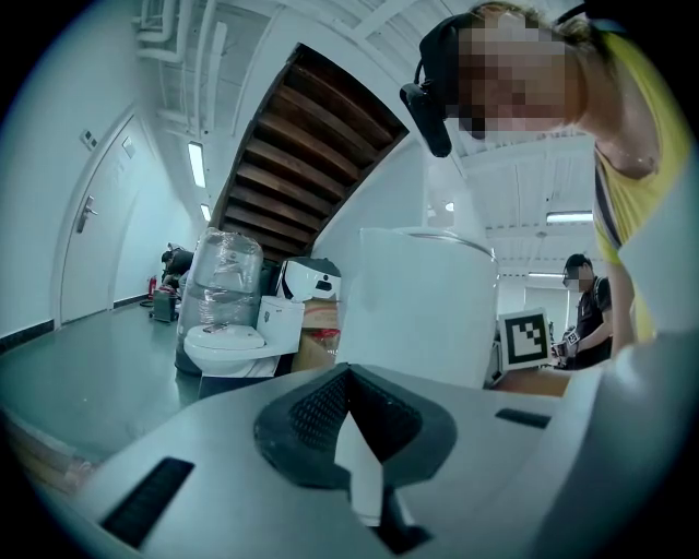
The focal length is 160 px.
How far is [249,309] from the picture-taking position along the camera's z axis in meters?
1.167

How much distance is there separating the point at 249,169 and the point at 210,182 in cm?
239.1

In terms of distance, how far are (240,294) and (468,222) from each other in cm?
244.1

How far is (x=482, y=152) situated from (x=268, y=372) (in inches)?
117.55

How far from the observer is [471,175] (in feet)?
5.218

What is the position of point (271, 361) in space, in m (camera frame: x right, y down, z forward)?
(-0.546, 0.577, 1.028)

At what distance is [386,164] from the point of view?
1.666 meters

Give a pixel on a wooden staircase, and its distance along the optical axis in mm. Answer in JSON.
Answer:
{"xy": [300, 165], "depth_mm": 1495}

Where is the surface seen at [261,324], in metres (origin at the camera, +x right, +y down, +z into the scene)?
(-0.622, 0.319, 1.073)

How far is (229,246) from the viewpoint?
106.1cm

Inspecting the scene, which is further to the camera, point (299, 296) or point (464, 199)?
point (464, 199)

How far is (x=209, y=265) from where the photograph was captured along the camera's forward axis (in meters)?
0.973

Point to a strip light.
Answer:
(196, 165)

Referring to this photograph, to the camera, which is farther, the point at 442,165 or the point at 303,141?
the point at 442,165

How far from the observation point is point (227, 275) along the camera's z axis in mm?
1052

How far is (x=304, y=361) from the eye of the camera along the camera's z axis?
3.322 ft

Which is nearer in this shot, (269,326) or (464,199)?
(269,326)

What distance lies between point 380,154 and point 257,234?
1.841 m

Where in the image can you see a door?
[93,234]

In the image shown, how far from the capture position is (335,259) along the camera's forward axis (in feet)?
6.630
